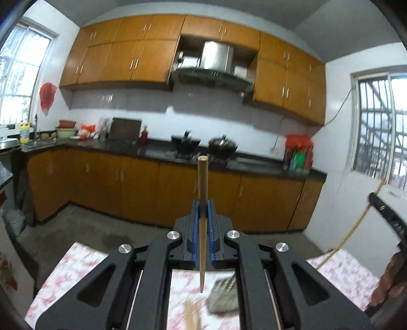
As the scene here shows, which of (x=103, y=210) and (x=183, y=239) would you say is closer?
(x=183, y=239)

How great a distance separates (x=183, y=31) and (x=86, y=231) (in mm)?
2334

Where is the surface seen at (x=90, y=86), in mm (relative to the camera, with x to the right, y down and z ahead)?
(-1467, -1020, 1451)

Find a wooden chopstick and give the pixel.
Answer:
(202,183)

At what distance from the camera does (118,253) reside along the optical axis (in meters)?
0.061

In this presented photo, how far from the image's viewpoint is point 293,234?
1.665m

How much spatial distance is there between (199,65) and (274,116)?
3.941 feet

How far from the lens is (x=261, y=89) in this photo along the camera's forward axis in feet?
4.841

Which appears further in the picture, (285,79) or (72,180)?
(285,79)

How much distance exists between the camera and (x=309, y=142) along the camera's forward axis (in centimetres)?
181.3

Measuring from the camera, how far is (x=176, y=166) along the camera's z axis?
1.372m

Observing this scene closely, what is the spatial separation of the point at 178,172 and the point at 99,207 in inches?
39.03

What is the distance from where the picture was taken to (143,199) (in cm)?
141.9

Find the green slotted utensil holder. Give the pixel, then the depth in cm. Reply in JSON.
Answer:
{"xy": [224, 296], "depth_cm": 23.0}

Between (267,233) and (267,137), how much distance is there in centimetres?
124.0

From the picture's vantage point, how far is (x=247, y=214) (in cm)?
153.9

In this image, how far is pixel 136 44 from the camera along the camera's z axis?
1.246m

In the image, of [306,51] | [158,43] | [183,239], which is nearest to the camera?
[183,239]

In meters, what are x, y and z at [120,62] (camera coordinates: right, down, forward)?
(-0.908, -1.132, 1.283)
